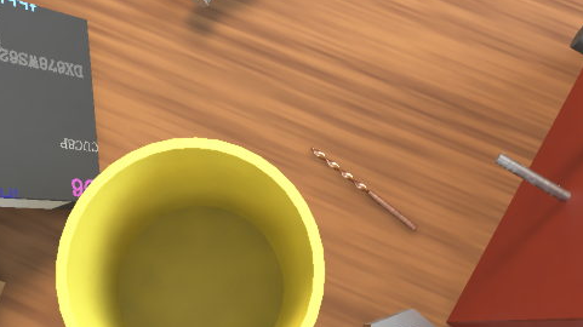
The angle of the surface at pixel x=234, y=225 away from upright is 90 deg.
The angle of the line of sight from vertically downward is 14 deg.
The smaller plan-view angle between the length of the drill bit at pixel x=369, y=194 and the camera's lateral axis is 38 deg.
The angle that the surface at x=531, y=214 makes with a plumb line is 0 deg.
